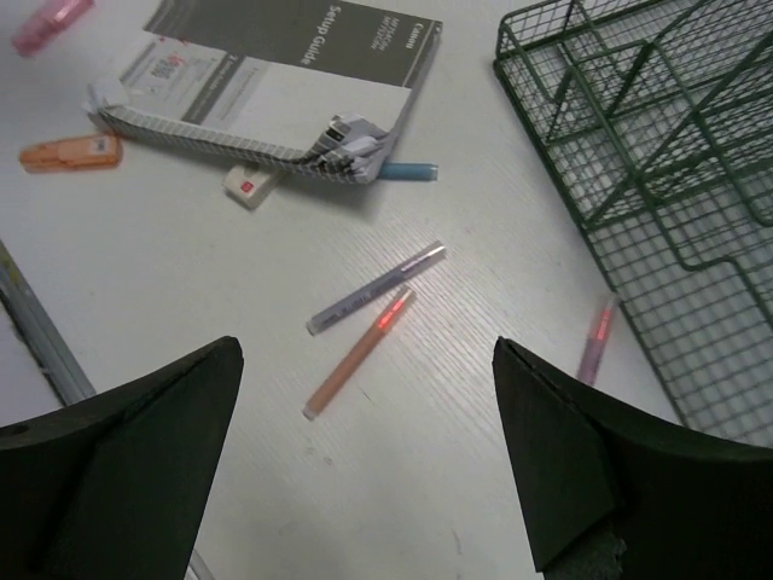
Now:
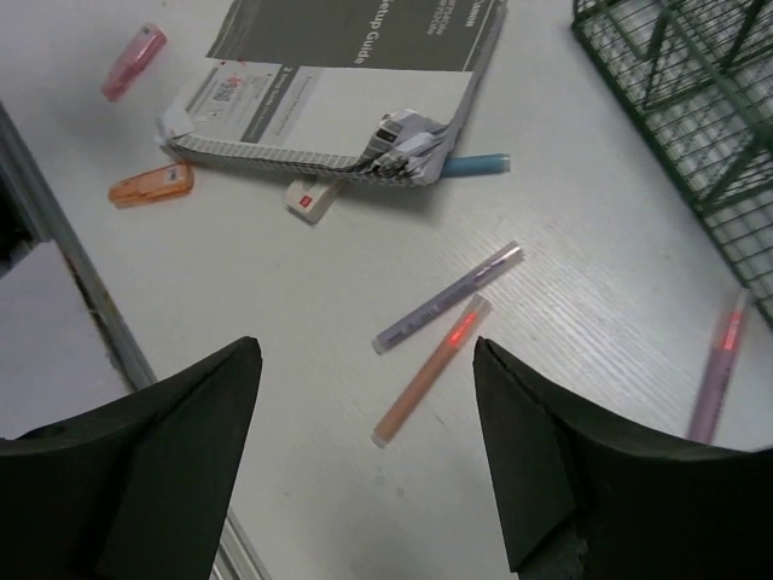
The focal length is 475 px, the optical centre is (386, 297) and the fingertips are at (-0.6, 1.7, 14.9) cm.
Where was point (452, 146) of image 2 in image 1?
[389, 152]
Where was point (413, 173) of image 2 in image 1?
[357, 171]
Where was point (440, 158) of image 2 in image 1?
[379, 161]
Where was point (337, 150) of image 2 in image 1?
[284, 142]
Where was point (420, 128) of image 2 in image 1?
[365, 132]
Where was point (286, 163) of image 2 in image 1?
[231, 148]
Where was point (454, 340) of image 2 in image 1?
[383, 324]
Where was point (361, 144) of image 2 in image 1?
[309, 139]
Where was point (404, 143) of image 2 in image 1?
[351, 143]
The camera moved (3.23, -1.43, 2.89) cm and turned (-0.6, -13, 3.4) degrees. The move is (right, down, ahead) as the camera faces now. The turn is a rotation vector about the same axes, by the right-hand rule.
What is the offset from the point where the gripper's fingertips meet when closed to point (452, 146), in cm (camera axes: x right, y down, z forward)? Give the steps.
Match in image 1: (389, 152)
Lens distortion: small
With the camera's turn undone = (389, 152) rotated by (0.6, 13, -3.4) degrees = (490, 140)
Disparity in x = 490 - 452 = 38 px
Pixels from centre = 490 - 386 = 104 px
Depth = (focal length · move right - pixels from centre · move ahead) / disparity = (475 · 3.23 - 104 · 2.89) / 38 = (1534.25 - 300.56) / 38 = 1233.69 / 38 = 32.5 cm
Right of the camera = (x - centre x) · depth / focal length = (452 - 386) · 32.5 / 475 = 4.5 cm
Down from the camera = (y - centre y) · depth / focal length = (146 - 297) · 32.5 / 475 = -10.3 cm
Offset = (right, down, depth) - fingertips = (4.5, -10.3, 32.5) - (-0.6, 1.7, 14.9) = (5.1, -12.0, 17.6) cm
Between the fingers? no
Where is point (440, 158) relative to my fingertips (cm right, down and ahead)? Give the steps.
Match in image 1: (379, 161)
Lens distortion: small
With the camera's turn undone = (379, 161) rotated by (0.6, 13, -3.4) degrees = (480, 150)
Disparity in x = 480 - 440 = 40 px
Pixels from centre = 480 - 386 = 94 px
Depth = (focal length · move right - pixels from centre · move ahead) / disparity = (475 · 3.23 - 94 · 2.89) / 40 = (1534.25 - 271.66) / 40 = 1262.59 / 40 = 31.6 cm
Right of the camera = (x - centre x) · depth / focal length = (440 - 386) · 31.6 / 475 = 3.6 cm
Down from the camera = (y - centre y) · depth / focal length = (158 - 297) · 31.6 / 475 = -9.2 cm
Offset = (right, down, depth) - fingertips = (3.6, -9.2, 31.6) - (-0.6, 1.7, 14.9) = (4.2, -10.9, 16.7) cm
Between the fingers? no
